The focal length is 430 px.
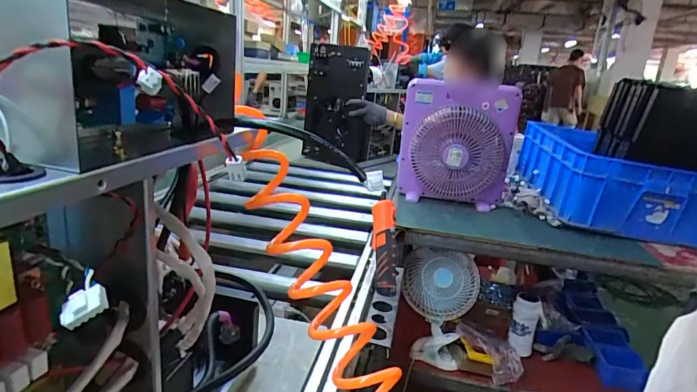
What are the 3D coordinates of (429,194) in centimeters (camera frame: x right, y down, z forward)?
(23.9, -0.5, 125.6)

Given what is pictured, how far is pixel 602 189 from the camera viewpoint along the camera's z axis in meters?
1.045

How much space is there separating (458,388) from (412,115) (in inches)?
29.92

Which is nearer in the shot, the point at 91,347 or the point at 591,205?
the point at 91,347

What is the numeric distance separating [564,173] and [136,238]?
1159 millimetres

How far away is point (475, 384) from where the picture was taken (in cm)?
114.7

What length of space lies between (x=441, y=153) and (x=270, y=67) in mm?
1026

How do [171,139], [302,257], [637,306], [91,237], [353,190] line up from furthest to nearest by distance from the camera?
1. [637,306]
2. [353,190]
3. [302,257]
4. [171,139]
5. [91,237]

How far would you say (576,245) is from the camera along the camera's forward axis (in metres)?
1.085

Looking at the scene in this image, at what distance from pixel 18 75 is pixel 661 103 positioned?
1.195 meters

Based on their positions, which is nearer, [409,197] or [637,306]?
[409,197]

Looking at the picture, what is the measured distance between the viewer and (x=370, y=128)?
166.1 cm

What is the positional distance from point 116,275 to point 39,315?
0.072 meters

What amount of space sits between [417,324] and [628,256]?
1.895 feet

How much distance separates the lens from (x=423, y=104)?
1.178 meters

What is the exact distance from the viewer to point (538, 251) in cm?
103.3

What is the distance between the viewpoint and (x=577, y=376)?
3.803 feet

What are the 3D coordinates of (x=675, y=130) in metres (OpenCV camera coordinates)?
(0.810, -0.161, 1.055)

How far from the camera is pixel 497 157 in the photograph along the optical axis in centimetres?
120.7

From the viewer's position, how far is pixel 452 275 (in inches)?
44.92

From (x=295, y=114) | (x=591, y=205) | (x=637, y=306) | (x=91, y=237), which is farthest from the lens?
(x=295, y=114)

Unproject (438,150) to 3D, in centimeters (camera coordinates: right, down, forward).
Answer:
(25.1, -12.7, 118.9)

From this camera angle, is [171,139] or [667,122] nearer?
[171,139]
